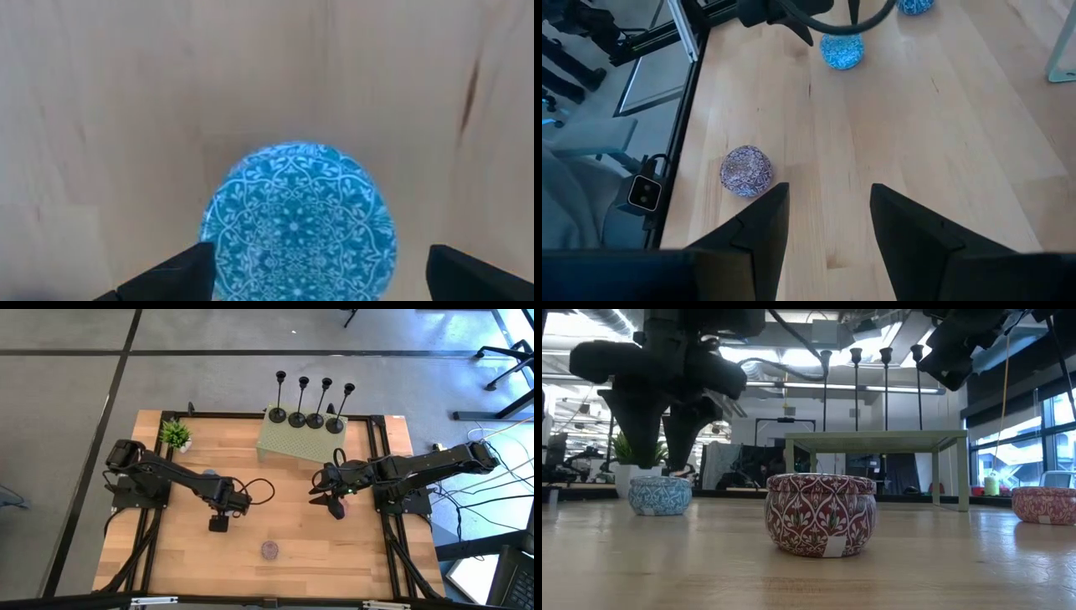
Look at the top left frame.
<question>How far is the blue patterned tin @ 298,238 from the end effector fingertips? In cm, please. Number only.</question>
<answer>0.9</answer>
